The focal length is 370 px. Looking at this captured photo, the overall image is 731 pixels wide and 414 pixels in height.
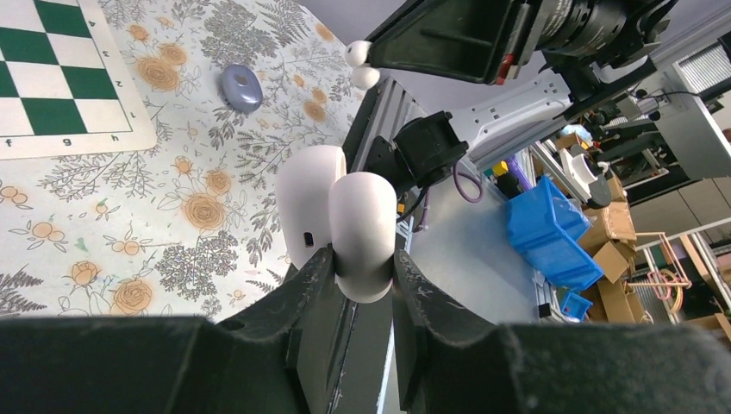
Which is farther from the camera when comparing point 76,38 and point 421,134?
point 421,134

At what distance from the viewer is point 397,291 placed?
0.110 m

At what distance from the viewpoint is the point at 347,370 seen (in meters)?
0.406

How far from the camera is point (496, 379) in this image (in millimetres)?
37

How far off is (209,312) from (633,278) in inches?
166.75

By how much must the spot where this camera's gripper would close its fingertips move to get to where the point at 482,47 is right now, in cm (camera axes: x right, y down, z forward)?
(7.5, -12.2, 8.4)

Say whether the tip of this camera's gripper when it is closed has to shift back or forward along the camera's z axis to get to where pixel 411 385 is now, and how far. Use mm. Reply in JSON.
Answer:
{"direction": "back", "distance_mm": 71}

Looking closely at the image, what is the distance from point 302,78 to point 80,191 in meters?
0.361

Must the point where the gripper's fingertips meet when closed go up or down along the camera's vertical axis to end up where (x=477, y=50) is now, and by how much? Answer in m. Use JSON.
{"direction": "up", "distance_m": 0.121}

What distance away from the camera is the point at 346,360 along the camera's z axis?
1.343 feet

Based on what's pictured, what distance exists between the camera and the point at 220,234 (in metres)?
0.379

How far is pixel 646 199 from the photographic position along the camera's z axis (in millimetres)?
4008

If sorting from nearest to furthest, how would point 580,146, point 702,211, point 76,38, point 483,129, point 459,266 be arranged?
point 76,38, point 483,129, point 459,266, point 580,146, point 702,211

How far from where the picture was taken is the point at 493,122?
0.494 meters

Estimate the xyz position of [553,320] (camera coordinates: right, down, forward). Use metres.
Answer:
(0.390, 0.229, 0.768)

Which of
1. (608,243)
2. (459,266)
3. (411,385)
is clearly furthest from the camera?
(608,243)

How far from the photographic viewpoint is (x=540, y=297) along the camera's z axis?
0.808 m

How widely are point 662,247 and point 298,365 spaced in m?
4.590

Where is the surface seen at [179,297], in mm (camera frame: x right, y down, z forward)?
(-167, 77, 327)

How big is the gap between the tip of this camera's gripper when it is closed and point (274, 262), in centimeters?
27.8

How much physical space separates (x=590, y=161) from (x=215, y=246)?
1400 mm

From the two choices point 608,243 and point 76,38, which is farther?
point 608,243

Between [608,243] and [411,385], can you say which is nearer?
[411,385]

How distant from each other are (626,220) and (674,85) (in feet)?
8.044

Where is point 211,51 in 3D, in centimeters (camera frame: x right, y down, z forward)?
(-20.3, -20.9, 48.1)

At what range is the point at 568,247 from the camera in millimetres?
778

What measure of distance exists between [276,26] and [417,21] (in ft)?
1.519
